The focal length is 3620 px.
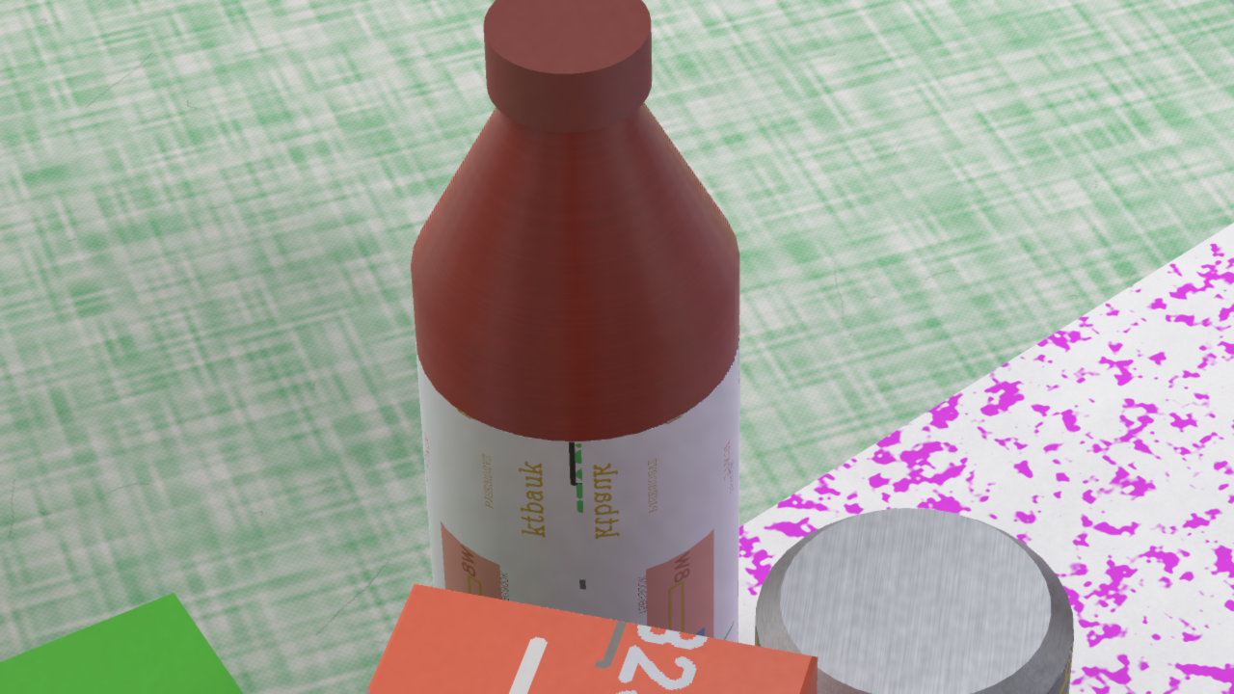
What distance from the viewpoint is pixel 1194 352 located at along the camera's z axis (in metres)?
0.850

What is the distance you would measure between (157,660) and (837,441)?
0.596 ft

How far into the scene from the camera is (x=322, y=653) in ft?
2.565

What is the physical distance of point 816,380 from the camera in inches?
33.29

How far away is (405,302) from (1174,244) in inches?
7.37

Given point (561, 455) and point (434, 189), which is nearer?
point (561, 455)

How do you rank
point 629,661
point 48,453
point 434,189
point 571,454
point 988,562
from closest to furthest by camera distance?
point 629,661 → point 988,562 → point 571,454 → point 48,453 → point 434,189

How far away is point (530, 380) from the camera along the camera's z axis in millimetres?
663

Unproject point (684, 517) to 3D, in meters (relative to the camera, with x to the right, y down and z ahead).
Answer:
(0.013, 0.033, 0.694)

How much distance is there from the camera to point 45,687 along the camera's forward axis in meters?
0.719

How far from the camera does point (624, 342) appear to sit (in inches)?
25.97

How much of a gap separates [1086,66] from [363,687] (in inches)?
10.98

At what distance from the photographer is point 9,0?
966 mm

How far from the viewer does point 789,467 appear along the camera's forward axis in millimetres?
823

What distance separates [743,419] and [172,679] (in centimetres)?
17.2

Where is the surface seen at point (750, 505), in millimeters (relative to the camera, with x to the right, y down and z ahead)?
(30, 36, 814)

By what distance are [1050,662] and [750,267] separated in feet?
0.966

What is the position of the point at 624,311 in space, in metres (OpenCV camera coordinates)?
(0.001, -0.006, 0.658)

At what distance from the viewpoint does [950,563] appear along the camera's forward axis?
60.8 centimetres

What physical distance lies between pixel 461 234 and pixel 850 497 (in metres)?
0.179

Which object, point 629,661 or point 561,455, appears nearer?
point 629,661

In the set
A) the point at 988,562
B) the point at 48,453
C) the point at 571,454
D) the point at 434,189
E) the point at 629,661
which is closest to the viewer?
the point at 629,661
